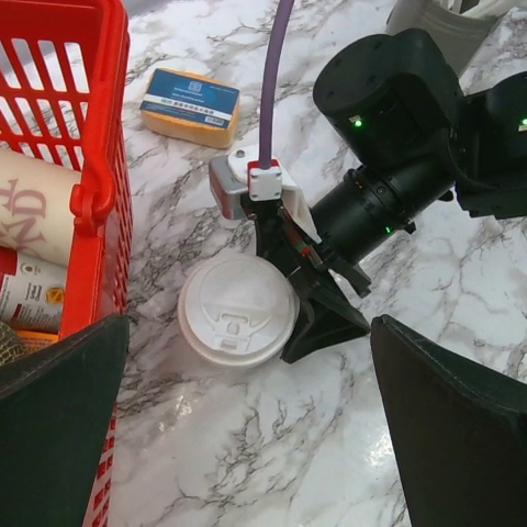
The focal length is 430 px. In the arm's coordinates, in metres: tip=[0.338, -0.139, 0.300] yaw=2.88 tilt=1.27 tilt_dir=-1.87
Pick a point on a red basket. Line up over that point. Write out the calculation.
Red basket: pixel (1, 77)
Spot straight below the gripper: (227, 403)
Error right in the image ≈ -0.170 m
Error up in the image ≈ 0.201 m
Image right, in the arm's axes = (cos(yaw), sin(yaw)) = (cos(2.88), sin(2.88)) = (-0.966, 0.259)
Image up, in the arm's axes = (-sin(yaw), cos(yaw)) = (-0.259, -0.966)
Move = error right × image right + error up × image up = -0.170 × (-0.966, 0.259) + 0.201 × (-0.259, -0.966) = (0.112, -0.238) m
Goal = tip + move = (0.338, -0.139) + (0.112, -0.238) = (0.450, -0.377) m
Length of the move = √(0.112² + (-0.238)²) = 0.263 m
Lined up before moving (within 0.02 m)? 0.263 ≥ 0.02, so no
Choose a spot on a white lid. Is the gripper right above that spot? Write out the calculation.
White lid: pixel (237, 302)
Spot straight below the gripper: (227, 403)
Error right in the image ≈ 0.003 m
Error up in the image ≈ 0.061 m
Image right, in the arm's axes = (cos(yaw), sin(yaw)) = (cos(2.88), sin(2.88)) = (-0.966, 0.259)
Image up, in the arm's axes = (-sin(yaw), cos(yaw)) = (-0.259, -0.966)
Move = error right × image right + error up × image up = 0.003 × (-0.966, 0.259) + 0.061 × (-0.259, -0.966) = (-0.019, -0.058) m
Goal = tip + move = (0.338, -0.139) + (-0.019, -0.058) = (0.319, -0.197) m
Length of the move = √((-0.019)² + (-0.058)²) = 0.061 m
Lined up (within 0.02 m)? 0.061 ≥ 0.02, so no
